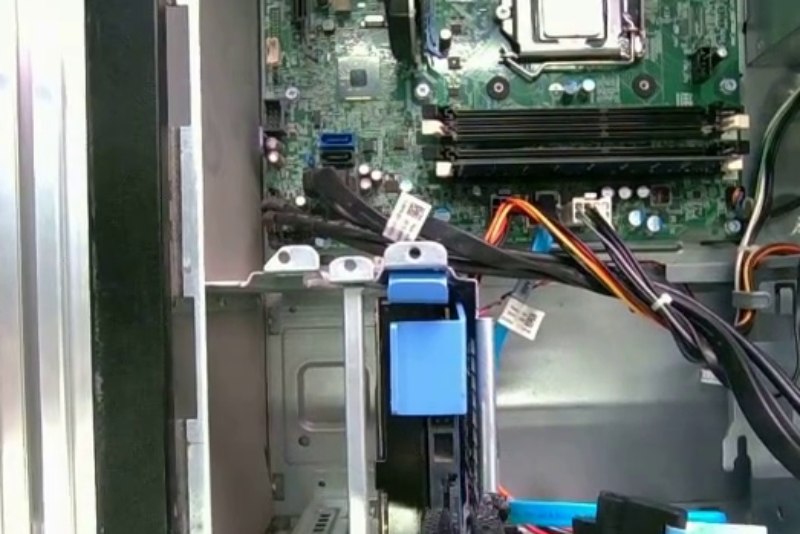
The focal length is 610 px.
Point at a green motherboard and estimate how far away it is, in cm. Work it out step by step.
Position in the image: (335, 77)
Opposite edges: (265, 82), (739, 82)
Apparent size = 739 - 265 = 474 px
Physical size ≈ 24.3 cm
Distance = focal length * physical size / apparent size = 610 * 24.3 / 474 = 31.3 cm
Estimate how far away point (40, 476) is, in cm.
32.6
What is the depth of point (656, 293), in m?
0.25
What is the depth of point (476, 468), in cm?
17.8
